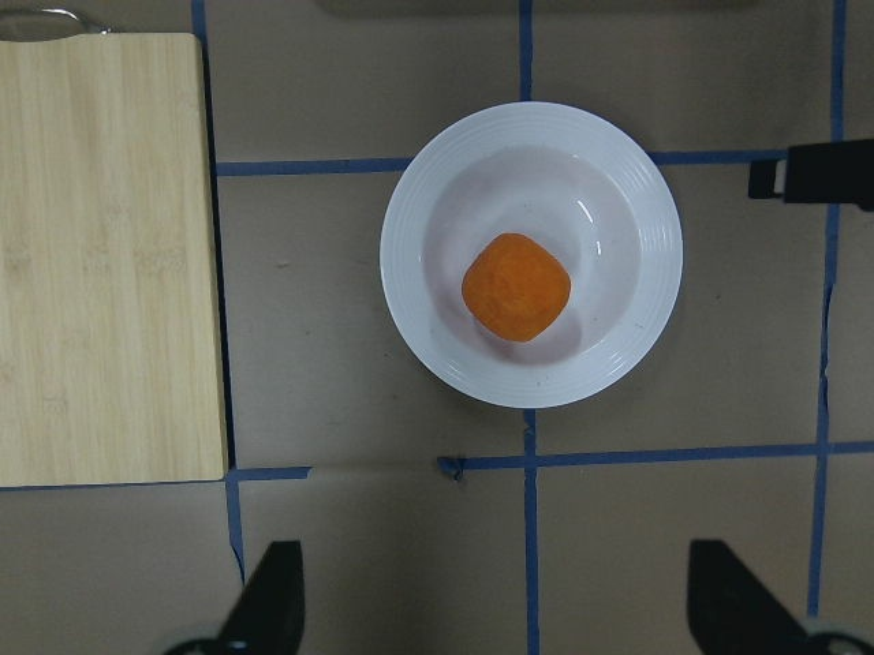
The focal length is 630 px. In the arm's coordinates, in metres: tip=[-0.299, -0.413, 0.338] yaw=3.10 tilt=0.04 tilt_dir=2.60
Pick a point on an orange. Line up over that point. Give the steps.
Orange: pixel (516, 285)
Going straight down, the gripper lands at: (442, 354)
Error right in the image: about 0.049 m
Error up in the image: about 0.053 m
Image right, in the arm's axes = (cos(yaw), sin(yaw)) = (cos(3.10), sin(3.10)) = (-0.999, 0.042)
Image up, in the arm's axes = (-sin(yaw), cos(yaw)) = (-0.042, -0.999)
Move = error right * image right + error up * image up = 0.049 * (-0.999, 0.042) + 0.053 * (-0.042, -0.999) = (-0.051, -0.051) m
Goal = tip + move = (-0.299, -0.413) + (-0.051, -0.051) = (-0.350, -0.464) m
Distance to move = sqrt((-0.051)^2 + (-0.051)^2) = 0.072 m
Lined up before moving (within 0.02 m)? 0.072 >= 0.02, so no
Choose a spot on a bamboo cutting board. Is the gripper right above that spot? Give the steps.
Bamboo cutting board: pixel (111, 355)
Going straight down, the gripper lands at: (442, 354)
Error right in the image: about -0.253 m
Error up in the image: about -0.001 m
Image right, in the arm's axes = (cos(yaw), sin(yaw)) = (cos(3.10), sin(3.10)) = (-0.999, 0.042)
Image up, in the arm's axes = (-sin(yaw), cos(yaw)) = (-0.042, -0.999)
Move = error right * image right + error up * image up = -0.253 * (-0.999, 0.042) + (-0.001) * (-0.042, -0.999) = (0.253, -0.010) m
Goal = tip + move = (-0.299, -0.413) + (0.253, -0.010) = (-0.046, -0.423) m
Distance to move = sqrt(0.253^2 + (-0.010)^2) = 0.253 m
Lined up (within 0.02 m)? 0.253 >= 0.02, so no
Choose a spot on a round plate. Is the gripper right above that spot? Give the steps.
Round plate: pixel (544, 171)
Going straight down, the gripper lands at: (442, 354)
Error right in the image: about 0.076 m
Error up in the image: about 0.136 m
Image right, in the arm's axes = (cos(yaw), sin(yaw)) = (cos(3.10), sin(3.10)) = (-0.999, 0.042)
Image up, in the arm's axes = (-sin(yaw), cos(yaw)) = (-0.042, -0.999)
Move = error right * image right + error up * image up = 0.076 * (-0.999, 0.042) + 0.136 * (-0.042, -0.999) = (-0.082, -0.133) m
Goal = tip + move = (-0.299, -0.413) + (-0.082, -0.133) = (-0.381, -0.546) m
Distance to move = sqrt((-0.082)^2 + (-0.133)^2) = 0.156 m
Lined up (within 0.02 m)? 0.156 >= 0.02, so no
